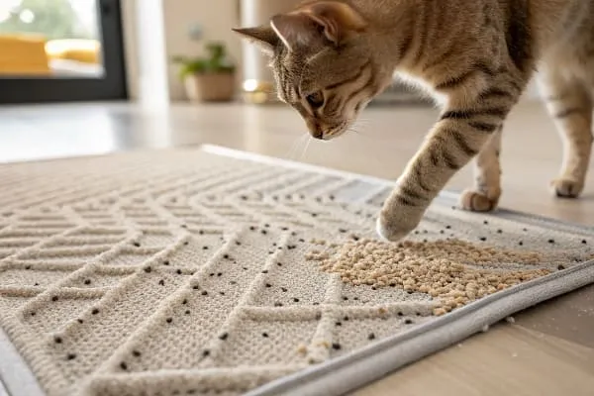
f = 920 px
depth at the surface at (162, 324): 1129 millimeters
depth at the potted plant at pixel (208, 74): 3142 millimeters
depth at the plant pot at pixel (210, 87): 3162 millimeters
